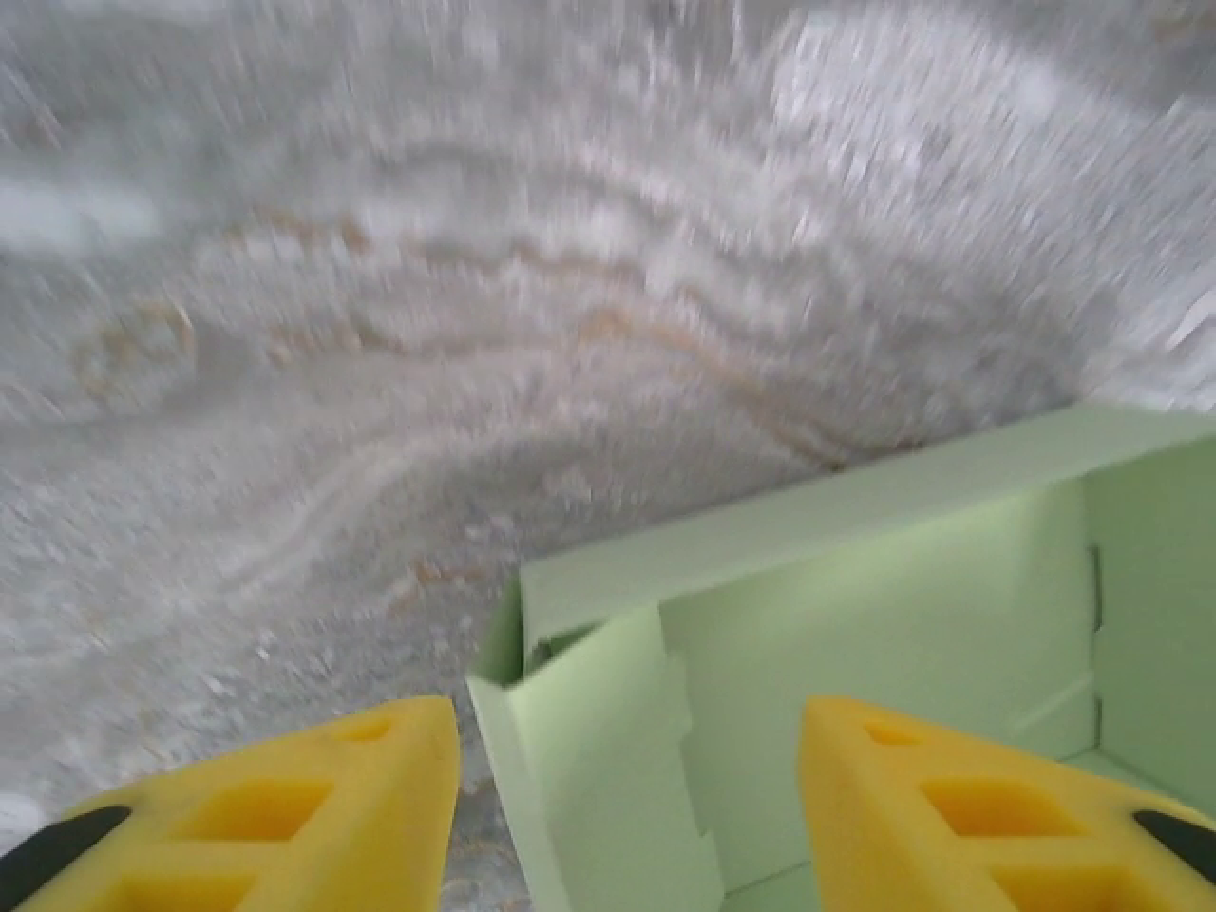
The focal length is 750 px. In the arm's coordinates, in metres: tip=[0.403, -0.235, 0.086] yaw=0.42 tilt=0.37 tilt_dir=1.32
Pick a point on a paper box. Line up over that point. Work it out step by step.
Paper box: at (1007, 584)
Where the gripper would land: (581, 634)
Offset right in the image ≈ 0.118 m
Offset up in the image ≈ -0.015 m (measured parallel to the ground, though from here the point appears above the landing spot)
Image right, in the arm's axes = (cos(yaw), sin(yaw)) = (cos(0.42), sin(0.42)) = (0.913, 0.408)
Image up, in the arm's axes = (-sin(yaw), cos(yaw)) = (-0.408, 0.913)
Move = offset right · image right + offset up · image up = 0.118 · (0.913, 0.408) + (-0.015) · (-0.408, 0.913) = (0.114, 0.034) m
Goal = tip + move = (0.403, -0.235) + (0.114, 0.034) = (0.517, -0.201) m
Length of the move = √(0.114² + 0.034²) = 0.119 m
Lined up before the move (within 0.02 m)? 0.119 ≥ 0.02, so no
